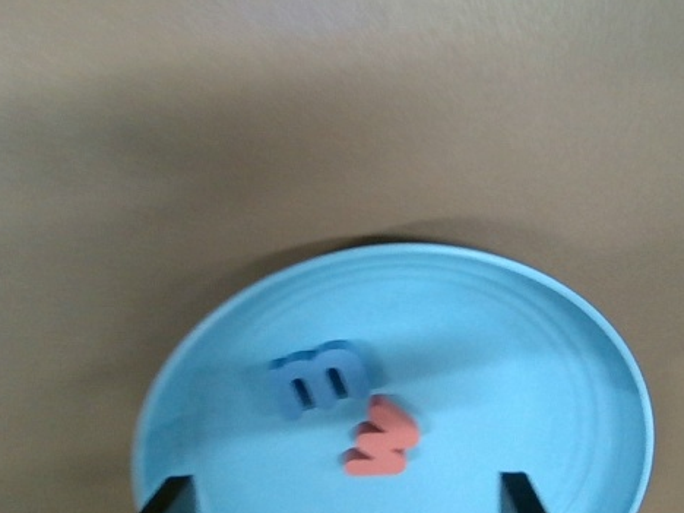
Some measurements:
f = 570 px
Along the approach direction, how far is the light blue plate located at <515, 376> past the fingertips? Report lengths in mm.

62 millimetres

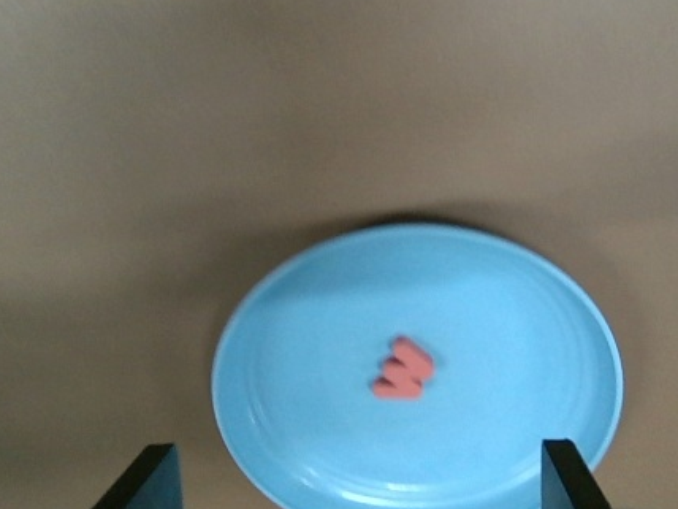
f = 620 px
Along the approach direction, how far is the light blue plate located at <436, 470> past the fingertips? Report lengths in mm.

163 millimetres

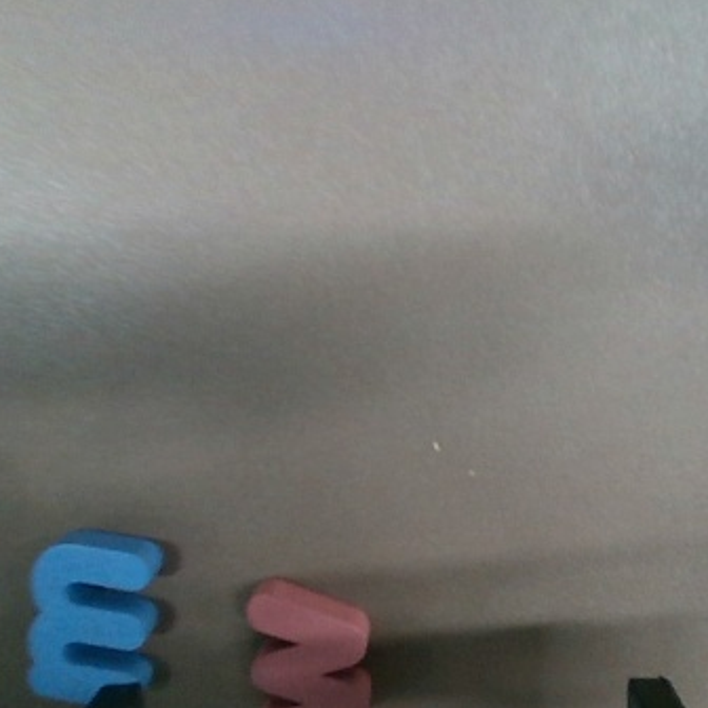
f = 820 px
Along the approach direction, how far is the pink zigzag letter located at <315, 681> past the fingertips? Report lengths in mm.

7 millimetres

